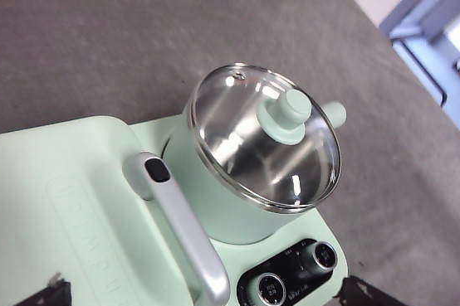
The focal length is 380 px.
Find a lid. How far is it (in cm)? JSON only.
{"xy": [264, 136], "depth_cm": 32.5}
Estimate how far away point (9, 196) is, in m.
0.281
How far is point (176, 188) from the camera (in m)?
0.298
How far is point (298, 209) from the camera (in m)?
0.320
